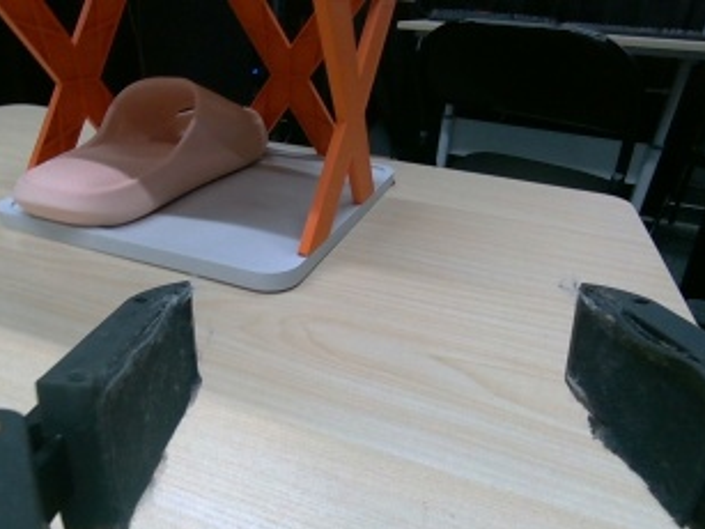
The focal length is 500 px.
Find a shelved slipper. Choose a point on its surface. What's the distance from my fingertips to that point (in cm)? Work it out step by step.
Where the fingertips would meet: pixel (375, 314), depth ≈ 11.2 cm
Shelved slipper: pixel (136, 150), depth ≈ 38.4 cm
Forward = object depth - fingertip depth = 38.4 - 11.2 = 27.2 cm
Right of the fingertips ≈ -16.3 cm
Down from the fingertips ≈ -10.6 cm
Total distance = sqrt(forward^2 + right^2 + down^2) = sqrt(27.2^2 + (-16.3)^2 + (-10.6)^2) = 33.4 cm
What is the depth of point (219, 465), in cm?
18.4
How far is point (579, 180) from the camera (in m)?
1.191
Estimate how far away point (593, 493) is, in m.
0.182
